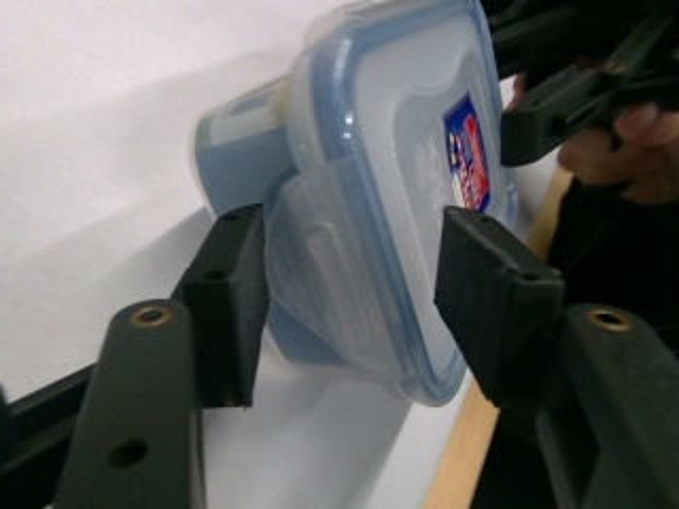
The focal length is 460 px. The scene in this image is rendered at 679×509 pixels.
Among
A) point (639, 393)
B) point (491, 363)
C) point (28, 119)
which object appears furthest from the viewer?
point (28, 119)

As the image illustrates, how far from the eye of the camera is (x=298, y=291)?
125 millimetres

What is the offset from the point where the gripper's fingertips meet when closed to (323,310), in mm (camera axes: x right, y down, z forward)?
(-10, 9, 12)

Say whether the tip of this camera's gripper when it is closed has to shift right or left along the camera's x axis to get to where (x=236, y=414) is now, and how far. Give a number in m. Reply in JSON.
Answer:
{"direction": "left", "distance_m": 0.034}

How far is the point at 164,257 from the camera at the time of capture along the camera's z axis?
5.17 inches

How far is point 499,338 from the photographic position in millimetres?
82

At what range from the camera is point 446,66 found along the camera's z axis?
5.65 inches

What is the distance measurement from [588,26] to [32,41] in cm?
22.3

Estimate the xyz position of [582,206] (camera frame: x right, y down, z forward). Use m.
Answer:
(0.206, -0.041, 0.397)

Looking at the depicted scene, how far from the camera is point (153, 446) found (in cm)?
5.0

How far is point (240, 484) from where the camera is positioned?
4.46 inches

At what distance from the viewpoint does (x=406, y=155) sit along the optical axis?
118 millimetres

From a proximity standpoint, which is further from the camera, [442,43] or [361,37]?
[442,43]

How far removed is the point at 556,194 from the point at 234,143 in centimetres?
35.1

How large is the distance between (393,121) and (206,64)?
4.18 inches

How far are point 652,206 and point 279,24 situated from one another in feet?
0.804

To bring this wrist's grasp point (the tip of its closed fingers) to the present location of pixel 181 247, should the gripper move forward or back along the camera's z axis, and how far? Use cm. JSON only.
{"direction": "forward", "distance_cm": 2.4}

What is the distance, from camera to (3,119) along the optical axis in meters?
0.121

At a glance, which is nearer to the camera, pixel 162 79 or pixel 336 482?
pixel 336 482

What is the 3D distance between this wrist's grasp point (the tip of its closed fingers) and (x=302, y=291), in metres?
0.020

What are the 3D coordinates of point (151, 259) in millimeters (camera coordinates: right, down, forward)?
(-54, 2, 129)

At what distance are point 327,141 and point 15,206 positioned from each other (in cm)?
8.3

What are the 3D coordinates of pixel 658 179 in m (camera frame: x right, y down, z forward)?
(0.169, -0.040, 0.248)

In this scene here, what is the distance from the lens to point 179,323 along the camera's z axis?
0.071m

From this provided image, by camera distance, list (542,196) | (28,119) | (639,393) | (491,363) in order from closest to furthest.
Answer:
(639,393) < (491,363) < (28,119) < (542,196)

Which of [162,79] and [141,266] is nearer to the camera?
[141,266]

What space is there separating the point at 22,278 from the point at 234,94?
11.0cm
